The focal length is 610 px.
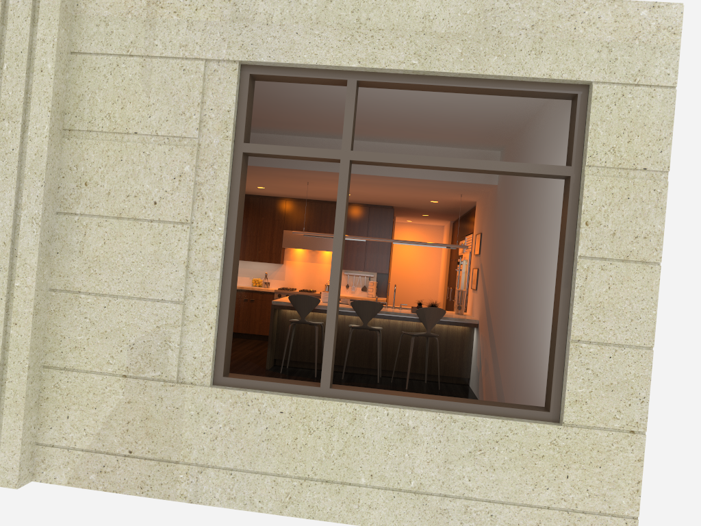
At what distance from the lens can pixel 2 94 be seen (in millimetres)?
4105

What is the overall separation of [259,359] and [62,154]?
5.05 metres

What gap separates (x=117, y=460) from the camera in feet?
13.6

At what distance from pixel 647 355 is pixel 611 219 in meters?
0.89

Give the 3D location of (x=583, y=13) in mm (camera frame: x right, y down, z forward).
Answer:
(1485, -1590, 3868)

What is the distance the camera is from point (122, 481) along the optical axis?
4131 millimetres

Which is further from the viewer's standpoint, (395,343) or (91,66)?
(395,343)

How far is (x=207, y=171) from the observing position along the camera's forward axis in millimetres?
4113

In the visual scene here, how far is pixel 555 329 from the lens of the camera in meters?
3.98

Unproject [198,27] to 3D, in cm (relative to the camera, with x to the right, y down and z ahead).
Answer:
(-103, -159, 410)

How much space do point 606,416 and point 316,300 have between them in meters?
4.45

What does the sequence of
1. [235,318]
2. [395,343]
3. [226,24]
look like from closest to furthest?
[226,24]
[395,343]
[235,318]

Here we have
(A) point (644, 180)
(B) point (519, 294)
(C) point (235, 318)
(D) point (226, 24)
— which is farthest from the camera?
(C) point (235, 318)

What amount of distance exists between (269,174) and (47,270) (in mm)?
4274

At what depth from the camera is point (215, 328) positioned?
4115mm

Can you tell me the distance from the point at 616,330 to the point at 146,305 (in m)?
3.09

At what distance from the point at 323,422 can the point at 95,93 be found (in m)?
2.73

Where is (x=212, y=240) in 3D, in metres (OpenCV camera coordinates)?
(-0.93, -0.15, 4.10)

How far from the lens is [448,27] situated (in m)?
3.94

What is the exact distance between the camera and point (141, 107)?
4.15m

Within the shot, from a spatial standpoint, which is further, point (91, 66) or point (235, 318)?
point (235, 318)

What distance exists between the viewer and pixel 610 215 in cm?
385

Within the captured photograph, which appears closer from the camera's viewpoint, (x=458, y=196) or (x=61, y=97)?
(x=61, y=97)
